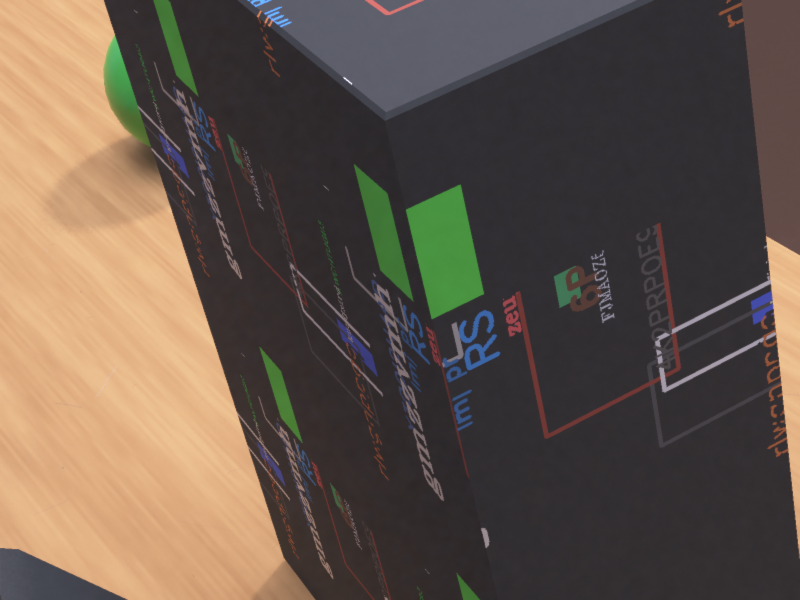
Measured from the camera, the closer of the spot at (742, 402) and the spot at (58, 442) is the spot at (742, 402).
From the lens, the spot at (221, 119) is about 36.8 cm away.
In this image, the depth of the spot at (473, 160) is roughly 29.1 cm.
Looking through the camera, the spot at (146, 139) is about 68.4 cm away.
